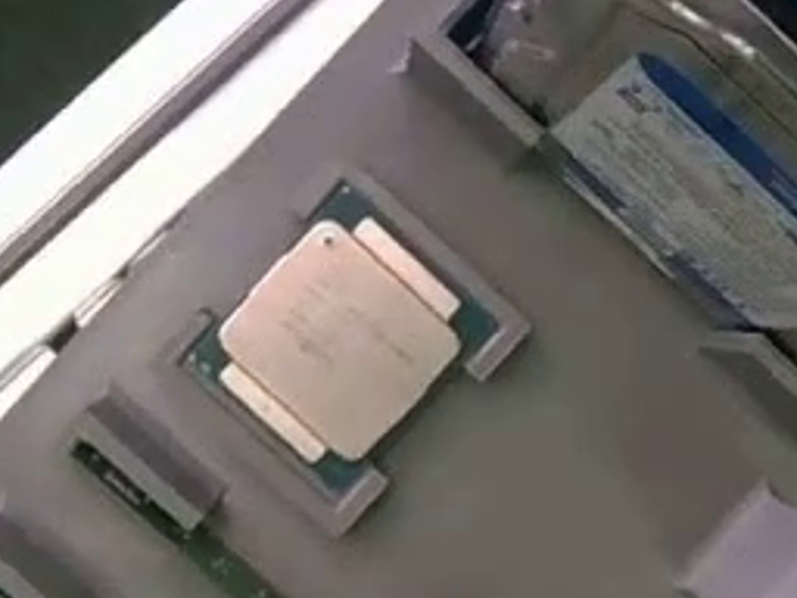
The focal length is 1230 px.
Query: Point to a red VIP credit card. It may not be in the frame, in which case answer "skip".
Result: skip
